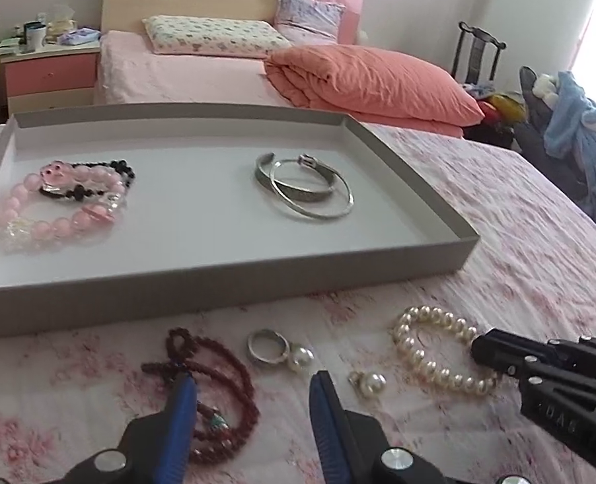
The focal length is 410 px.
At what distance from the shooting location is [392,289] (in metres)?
0.262

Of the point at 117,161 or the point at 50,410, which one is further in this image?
the point at 117,161

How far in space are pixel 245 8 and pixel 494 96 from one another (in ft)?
4.958

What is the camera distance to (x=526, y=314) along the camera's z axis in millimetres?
287

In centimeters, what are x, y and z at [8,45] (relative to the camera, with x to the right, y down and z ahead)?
(-128.2, -96.1, 135.6)

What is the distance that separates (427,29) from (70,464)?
320.9 centimetres

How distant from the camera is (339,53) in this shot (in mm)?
1295

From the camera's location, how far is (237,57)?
1.690 meters

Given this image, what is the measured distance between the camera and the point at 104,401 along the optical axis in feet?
0.496

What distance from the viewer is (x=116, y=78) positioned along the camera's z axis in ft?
4.215

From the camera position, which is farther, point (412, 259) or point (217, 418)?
point (412, 259)

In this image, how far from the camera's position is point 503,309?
11.18 inches

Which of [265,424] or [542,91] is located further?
[542,91]

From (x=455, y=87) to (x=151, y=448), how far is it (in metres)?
1.593

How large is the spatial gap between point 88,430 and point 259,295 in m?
0.111

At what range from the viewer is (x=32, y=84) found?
4.746 feet

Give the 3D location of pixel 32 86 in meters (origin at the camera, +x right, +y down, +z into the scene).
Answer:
(-1.165, -0.747, 1.457)
